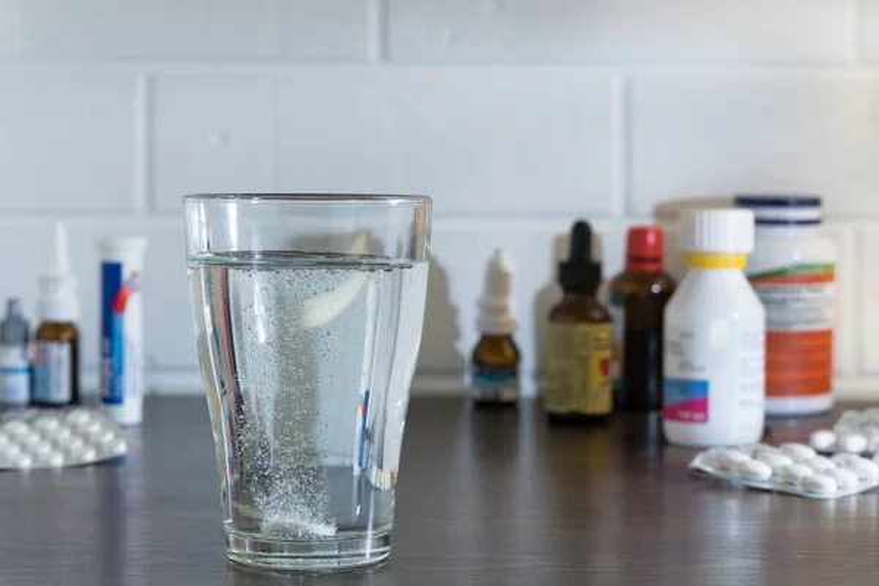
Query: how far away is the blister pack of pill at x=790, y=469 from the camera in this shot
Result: approximately 90.9 cm
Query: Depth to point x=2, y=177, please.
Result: approximately 117.2 cm
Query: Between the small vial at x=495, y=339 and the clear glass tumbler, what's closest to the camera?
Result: the clear glass tumbler
